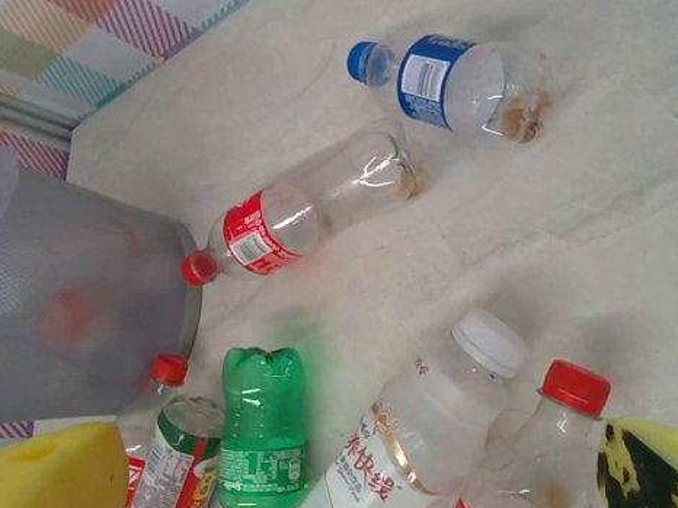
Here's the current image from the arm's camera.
Does the blue-capped bottle @ (466,88) have a width larger than 1 inch? yes
Along whichever side is longest, how long is the blue-capped bottle @ (466,88), in inches? Roughly is fine. Just the number. 6
What's the distance from my viewpoint to the green bottle @ (262,462), in inches? Roughly is fine. Just the number. 15
What distance is the blue-capped bottle @ (466,88) from the camera at, in inches? Roughly is fine. Just the number. 13
